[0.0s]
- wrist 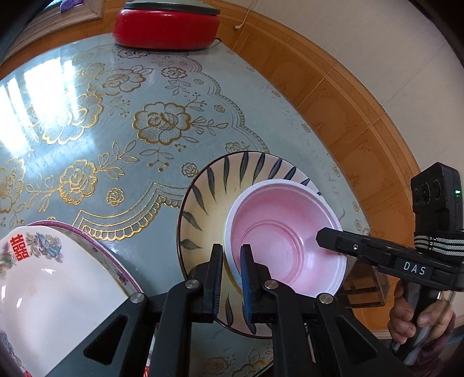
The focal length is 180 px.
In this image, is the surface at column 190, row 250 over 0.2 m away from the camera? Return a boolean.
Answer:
false
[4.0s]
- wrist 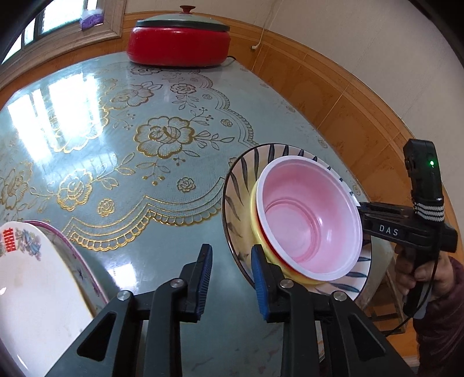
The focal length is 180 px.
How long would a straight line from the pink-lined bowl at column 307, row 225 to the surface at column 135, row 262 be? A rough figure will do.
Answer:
0.17 m
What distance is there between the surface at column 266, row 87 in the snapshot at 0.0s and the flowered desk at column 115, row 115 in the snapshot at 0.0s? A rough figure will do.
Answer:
0.38 m
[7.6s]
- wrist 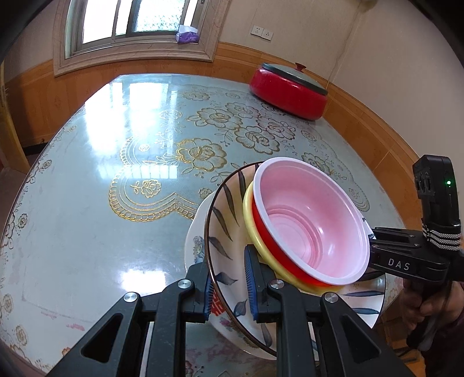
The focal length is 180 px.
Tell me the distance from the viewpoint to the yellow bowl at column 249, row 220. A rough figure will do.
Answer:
0.11 m
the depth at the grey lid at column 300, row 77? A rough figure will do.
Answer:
0.48 m
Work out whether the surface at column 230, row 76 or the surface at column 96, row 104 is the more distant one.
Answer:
the surface at column 230, row 76
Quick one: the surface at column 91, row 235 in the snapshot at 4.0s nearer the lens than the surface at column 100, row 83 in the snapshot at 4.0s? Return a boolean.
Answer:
true
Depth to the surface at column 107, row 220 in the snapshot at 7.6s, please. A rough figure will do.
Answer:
0.18 m
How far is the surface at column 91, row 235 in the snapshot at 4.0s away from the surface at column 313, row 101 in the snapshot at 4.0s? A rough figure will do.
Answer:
1.29 m
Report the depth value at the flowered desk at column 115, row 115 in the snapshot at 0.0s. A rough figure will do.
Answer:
0.20 m
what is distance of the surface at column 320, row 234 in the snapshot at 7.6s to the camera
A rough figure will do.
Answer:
0.16 m
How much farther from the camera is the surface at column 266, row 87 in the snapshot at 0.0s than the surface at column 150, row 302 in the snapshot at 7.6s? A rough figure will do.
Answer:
0.33 m
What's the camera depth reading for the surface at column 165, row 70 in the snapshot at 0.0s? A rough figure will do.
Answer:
0.28 m
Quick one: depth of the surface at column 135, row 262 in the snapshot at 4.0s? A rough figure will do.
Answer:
0.14 m
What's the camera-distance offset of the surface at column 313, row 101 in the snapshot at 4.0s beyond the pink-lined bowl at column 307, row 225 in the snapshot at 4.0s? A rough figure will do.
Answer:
0.80 m
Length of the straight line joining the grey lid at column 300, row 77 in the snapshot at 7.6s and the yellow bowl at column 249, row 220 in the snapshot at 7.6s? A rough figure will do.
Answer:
0.62 m
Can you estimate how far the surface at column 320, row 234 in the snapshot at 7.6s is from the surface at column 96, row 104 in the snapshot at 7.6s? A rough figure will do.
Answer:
0.60 m
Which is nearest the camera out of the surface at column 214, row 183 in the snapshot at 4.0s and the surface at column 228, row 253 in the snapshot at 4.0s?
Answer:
the surface at column 228, row 253 in the snapshot at 4.0s
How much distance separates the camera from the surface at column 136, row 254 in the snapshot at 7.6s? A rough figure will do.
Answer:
0.17 m
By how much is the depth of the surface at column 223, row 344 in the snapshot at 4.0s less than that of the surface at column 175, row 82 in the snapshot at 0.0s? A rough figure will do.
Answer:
0.15 m
